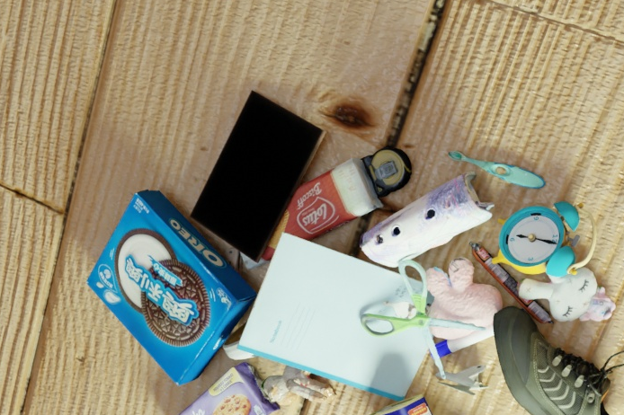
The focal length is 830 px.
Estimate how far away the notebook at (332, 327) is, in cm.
113.6
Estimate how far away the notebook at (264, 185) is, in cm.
119.0
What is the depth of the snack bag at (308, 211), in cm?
118.4
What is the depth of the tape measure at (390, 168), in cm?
112.7
